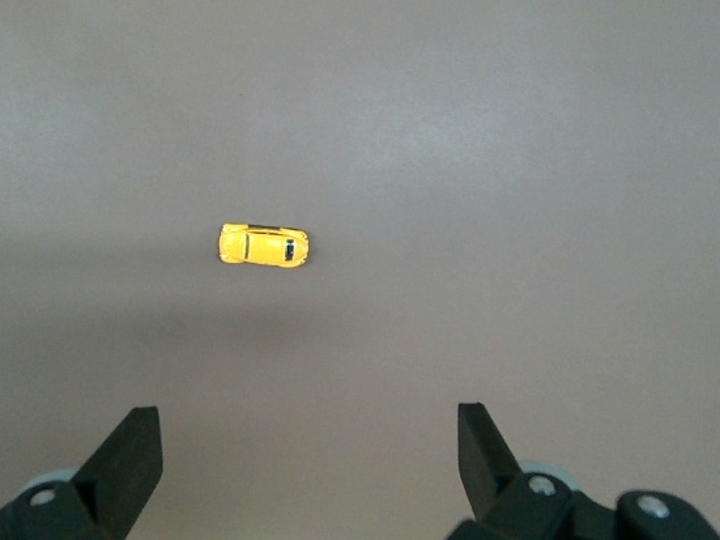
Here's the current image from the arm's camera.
Input: Would you say the yellow beetle car is less than 25 inches from the gripper's fingertips? Answer yes or no.
Output: Yes
